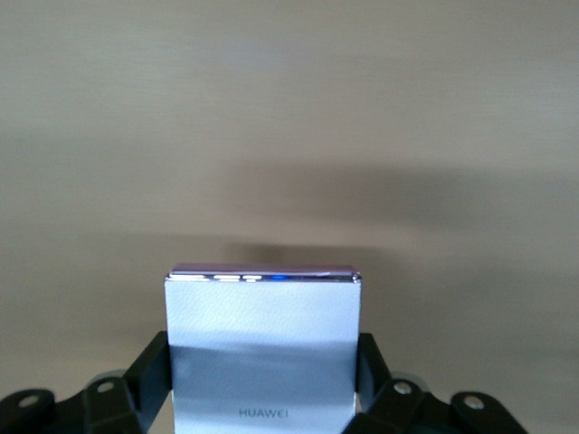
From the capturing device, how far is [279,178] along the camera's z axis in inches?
7.49

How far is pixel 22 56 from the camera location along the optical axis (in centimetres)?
18.0

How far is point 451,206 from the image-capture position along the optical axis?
0.625 ft

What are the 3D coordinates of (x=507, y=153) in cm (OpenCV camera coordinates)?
(11.3, -3.4, 18.3)

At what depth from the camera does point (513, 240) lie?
194 millimetres

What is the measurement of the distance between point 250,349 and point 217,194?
9.1cm

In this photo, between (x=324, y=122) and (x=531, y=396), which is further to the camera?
(x=531, y=396)

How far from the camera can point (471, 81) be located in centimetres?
17.5

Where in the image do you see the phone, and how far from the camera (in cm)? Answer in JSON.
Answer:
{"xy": [262, 353], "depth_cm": 13.3}

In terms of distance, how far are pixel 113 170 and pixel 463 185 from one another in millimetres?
191

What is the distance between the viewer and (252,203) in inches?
7.64

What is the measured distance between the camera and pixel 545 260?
7.71 inches

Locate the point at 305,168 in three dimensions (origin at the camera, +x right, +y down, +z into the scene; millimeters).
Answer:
(7, -27, 188)

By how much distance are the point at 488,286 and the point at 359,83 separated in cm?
13.6

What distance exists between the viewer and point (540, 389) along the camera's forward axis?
0.707 feet

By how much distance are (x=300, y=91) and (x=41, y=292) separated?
0.641 feet

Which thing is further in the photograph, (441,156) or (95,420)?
(441,156)

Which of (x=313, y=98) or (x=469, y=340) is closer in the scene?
(x=313, y=98)
